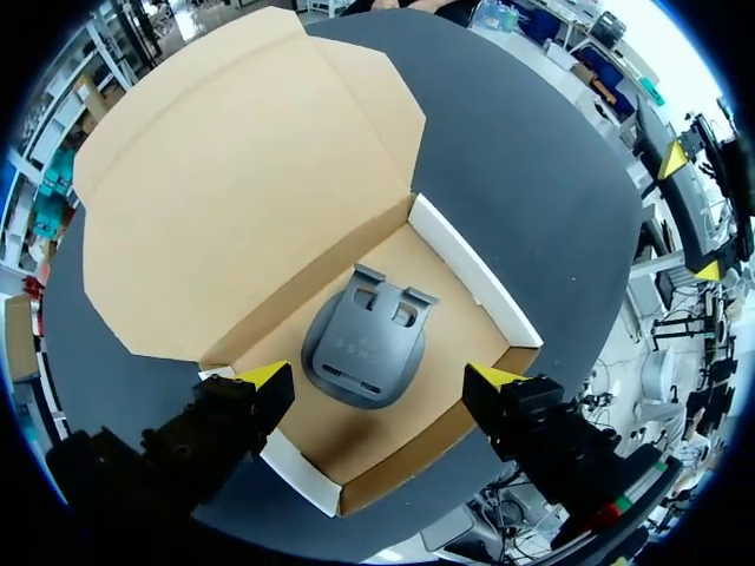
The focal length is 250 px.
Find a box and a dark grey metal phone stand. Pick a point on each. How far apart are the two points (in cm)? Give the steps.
Box: pixel (221, 280), depth ≈ 12.1 cm
Dark grey metal phone stand: pixel (362, 348), depth ≈ 15.4 cm
Difference across the image ≈ 9.0 cm
Depth difference = 15.4 - 12.1 = 3.3 cm
Straight-line distance = √(difference across the image² + depth difference²) = √(9.0² + 3.3²) = 9.6 cm
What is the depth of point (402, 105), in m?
0.135
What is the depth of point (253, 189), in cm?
11.7
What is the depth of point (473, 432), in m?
0.166
